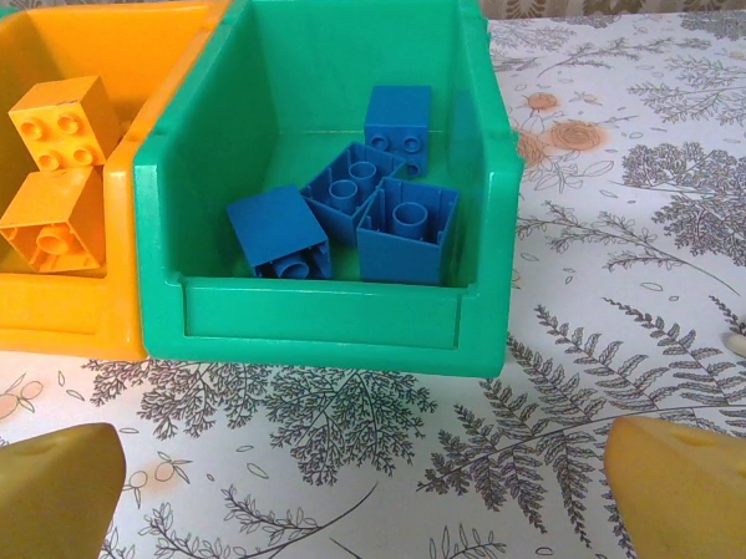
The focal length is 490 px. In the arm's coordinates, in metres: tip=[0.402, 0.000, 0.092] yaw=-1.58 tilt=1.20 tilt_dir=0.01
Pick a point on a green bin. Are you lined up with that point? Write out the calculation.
Green bin: pixel (331, 323)
Going straight down, the gripper lands at: (381, 546)
Error right in the image ~ -0.012 m
Error up in the image ~ 0.057 m
Image right, in the arm's axes = (cos(yaw), sin(yaw)) = (cos(-1.58), sin(-1.58)) = (-0.009, -1.000)
Image up, in the arm's axes = (-sin(yaw), cos(yaw)) = (1.000, -0.009)
Move = error right * image right + error up * image up = -0.012 * (-0.009, -1.000) + 0.057 * (1.000, -0.009) = (0.057, 0.011) m
Target = tip + move = (0.402, 0.000) + (0.057, 0.011) = (0.459, 0.011) m
Distance to move = sqrt(0.057**2 + 0.011**2) = 0.058 m
Lined up (within 0.02 m)? 0.058 >= 0.02, so no
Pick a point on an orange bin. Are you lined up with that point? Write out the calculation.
Orange bin: pixel (44, 316)
Going straight down, the gripper lands at: (381, 546)
Error right in the image ~ -0.115 m
Error up in the image ~ 0.066 m
Image right, in the arm's axes = (cos(yaw), sin(yaw)) = (cos(-1.58), sin(-1.58)) = (-0.009, -1.000)
Image up, in the arm's axes = (-sin(yaw), cos(yaw)) = (1.000, -0.009)
Move = error right * image right + error up * image up = -0.115 * (-0.009, -1.000) + 0.066 * (1.000, -0.009) = (0.067, 0.114) m
Target = tip + move = (0.402, 0.000) + (0.067, 0.114) = (0.469, 0.114) m
Distance to move = sqrt(0.067**2 + 0.114**2) = 0.132 m
Lined up (within 0.02 m)? 0.132 >= 0.02, so no
